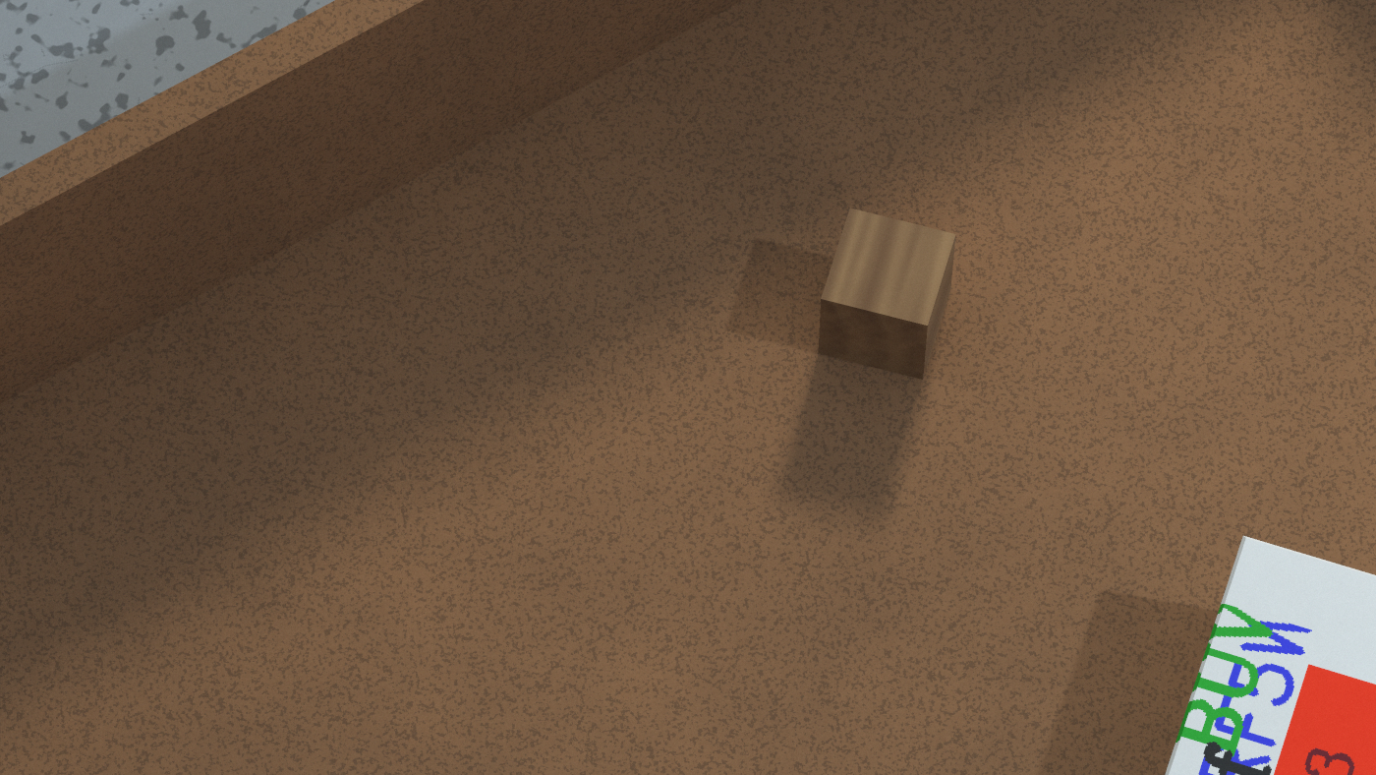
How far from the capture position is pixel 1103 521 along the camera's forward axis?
118.8cm

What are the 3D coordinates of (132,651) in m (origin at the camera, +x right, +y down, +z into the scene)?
(-0.126, 0.060, 1.171)

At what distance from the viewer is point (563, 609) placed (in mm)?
1177

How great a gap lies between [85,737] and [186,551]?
51 mm

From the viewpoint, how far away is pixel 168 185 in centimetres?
117.0

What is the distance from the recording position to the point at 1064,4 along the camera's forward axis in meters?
1.26

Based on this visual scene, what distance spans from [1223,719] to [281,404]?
0.24 m

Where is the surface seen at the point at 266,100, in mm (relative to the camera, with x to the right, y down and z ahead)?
(-95, -65, 1166)

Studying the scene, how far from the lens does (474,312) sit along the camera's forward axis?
3.984 feet

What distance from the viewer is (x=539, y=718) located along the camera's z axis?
1163 millimetres

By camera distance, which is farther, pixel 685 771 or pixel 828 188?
pixel 828 188

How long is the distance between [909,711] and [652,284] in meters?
0.12

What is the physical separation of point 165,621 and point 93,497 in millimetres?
37

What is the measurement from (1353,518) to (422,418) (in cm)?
21.6

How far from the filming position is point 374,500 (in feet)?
3.90

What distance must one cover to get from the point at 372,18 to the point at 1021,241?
16.7 cm

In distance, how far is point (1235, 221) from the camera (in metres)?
1.23

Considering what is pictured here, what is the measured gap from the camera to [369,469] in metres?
1.19

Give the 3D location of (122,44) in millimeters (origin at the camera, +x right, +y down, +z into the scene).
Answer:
(-137, -83, 1254)
